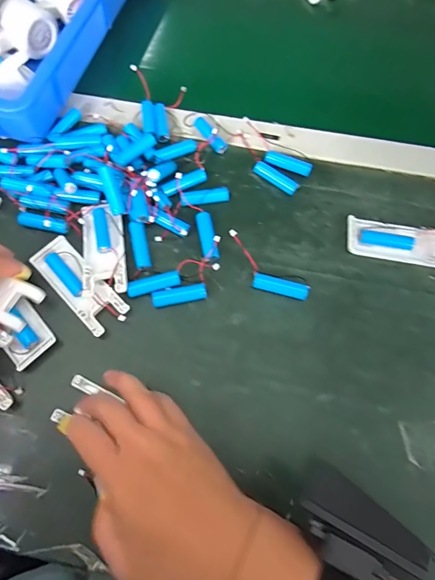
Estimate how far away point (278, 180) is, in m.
0.409
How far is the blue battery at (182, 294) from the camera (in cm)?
35.9
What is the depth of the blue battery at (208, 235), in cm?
38.5
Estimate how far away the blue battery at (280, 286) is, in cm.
36.1
